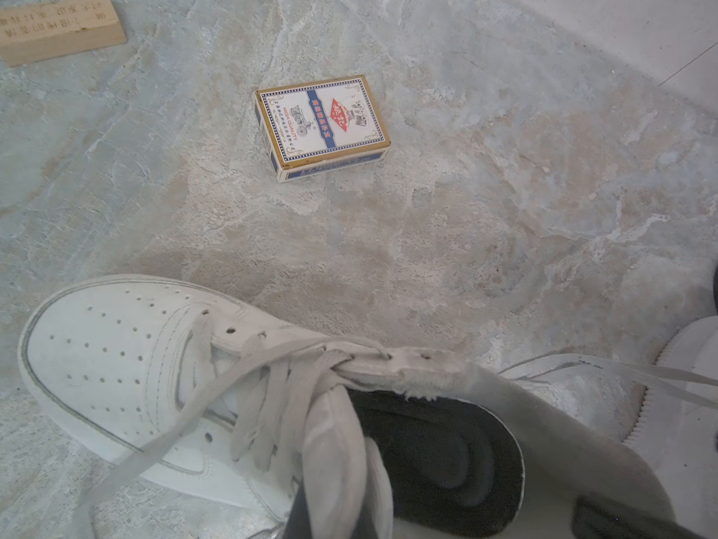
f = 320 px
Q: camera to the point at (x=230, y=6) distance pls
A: 25.3 centimeters
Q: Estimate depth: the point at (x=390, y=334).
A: 22.5 centimeters
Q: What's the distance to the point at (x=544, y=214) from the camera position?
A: 29.1 centimeters
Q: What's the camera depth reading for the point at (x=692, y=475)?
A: 25.9 centimeters
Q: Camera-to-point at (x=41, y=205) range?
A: 17.5 centimeters
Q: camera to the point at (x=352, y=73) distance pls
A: 27.3 centimeters
